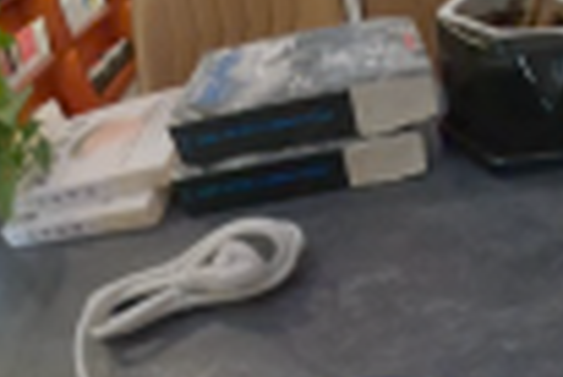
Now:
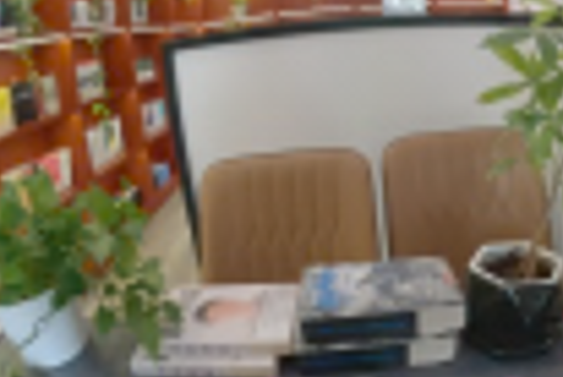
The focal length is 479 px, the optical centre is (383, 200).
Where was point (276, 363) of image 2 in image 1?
[156, 201]
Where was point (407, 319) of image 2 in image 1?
[336, 107]
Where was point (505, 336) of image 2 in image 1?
[510, 132]
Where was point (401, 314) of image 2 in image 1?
[325, 98]
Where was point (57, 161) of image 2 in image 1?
[31, 33]
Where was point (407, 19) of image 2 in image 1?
out of view
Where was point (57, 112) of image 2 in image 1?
out of view
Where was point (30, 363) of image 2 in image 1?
out of view
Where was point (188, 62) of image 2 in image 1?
out of view
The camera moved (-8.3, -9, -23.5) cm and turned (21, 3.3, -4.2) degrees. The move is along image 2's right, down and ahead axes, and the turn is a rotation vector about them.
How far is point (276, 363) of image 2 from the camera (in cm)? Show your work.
Same point in image 1: (156, 201)
Lens distortion: too large to triangulate
Depth by eye ≈ 58.0 cm
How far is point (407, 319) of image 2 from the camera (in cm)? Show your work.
Same point in image 1: (336, 107)
Lens distortion: small
Without the rotation = (336, 107) rotated by (-21, -3.3, 4.2) degrees = (308, 280)
Shift in x = 308 - 407 = -99 px
Pixels from centre = 308 - 383 = -75 px
Depth = (focal length * move right - pixels from centre * move ahead) / shift = (479 * (-8.3) - (-75) * (-23.5)) / (-99) = (-3975.7 - 1762.5) / (-99) = -5738.2 / (-99) = 58.0 cm
